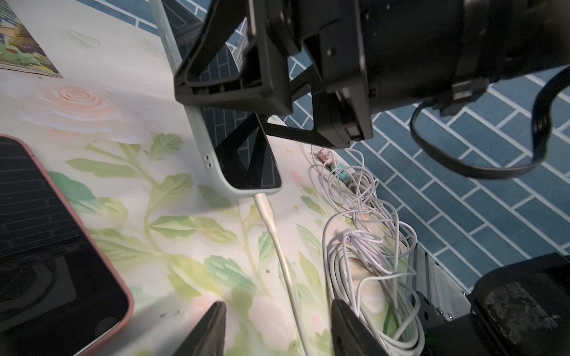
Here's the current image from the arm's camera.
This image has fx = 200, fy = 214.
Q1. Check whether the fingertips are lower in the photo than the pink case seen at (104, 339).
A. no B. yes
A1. A

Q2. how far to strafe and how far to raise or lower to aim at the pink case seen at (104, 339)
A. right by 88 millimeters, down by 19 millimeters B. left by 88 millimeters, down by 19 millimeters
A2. B

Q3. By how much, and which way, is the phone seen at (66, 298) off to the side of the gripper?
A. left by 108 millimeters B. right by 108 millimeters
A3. A

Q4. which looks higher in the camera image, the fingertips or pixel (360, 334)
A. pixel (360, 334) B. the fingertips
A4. B

